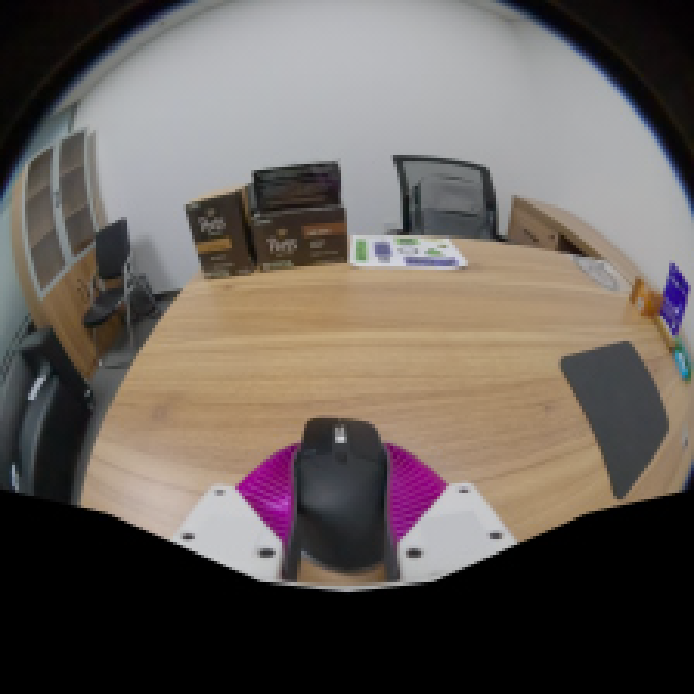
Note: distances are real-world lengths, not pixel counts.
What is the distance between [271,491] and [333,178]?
1.295ft

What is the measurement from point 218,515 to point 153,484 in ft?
0.587

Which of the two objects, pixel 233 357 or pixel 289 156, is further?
pixel 289 156

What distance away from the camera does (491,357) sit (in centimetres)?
26.9

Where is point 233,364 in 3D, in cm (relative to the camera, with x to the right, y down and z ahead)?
(-12.5, 2.0, 28.1)

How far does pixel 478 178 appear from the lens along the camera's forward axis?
84.9 centimetres

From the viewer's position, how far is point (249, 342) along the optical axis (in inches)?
12.02

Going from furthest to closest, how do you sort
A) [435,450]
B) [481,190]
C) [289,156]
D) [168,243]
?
[168,243] > [289,156] > [481,190] > [435,450]

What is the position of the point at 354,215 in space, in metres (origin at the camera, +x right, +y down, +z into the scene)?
(0.044, -0.783, 1.497)

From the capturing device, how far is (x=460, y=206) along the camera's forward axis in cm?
79.9

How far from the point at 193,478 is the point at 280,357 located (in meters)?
0.155

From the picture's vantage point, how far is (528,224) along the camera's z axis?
0.993 m

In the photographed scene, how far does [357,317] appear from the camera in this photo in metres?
0.327

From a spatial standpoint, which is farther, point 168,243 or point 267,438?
point 168,243

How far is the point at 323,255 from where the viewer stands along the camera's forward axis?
419mm

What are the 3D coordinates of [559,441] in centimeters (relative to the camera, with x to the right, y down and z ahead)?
(20.2, 9.1, 18.5)

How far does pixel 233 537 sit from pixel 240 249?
41.9cm

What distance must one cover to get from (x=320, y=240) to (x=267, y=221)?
88 millimetres

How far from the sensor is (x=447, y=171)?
0.842 meters

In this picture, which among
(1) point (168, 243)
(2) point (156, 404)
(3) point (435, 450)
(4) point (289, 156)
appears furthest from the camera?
(1) point (168, 243)

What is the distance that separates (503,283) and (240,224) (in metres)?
0.428

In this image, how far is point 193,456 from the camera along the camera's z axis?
0.199 meters
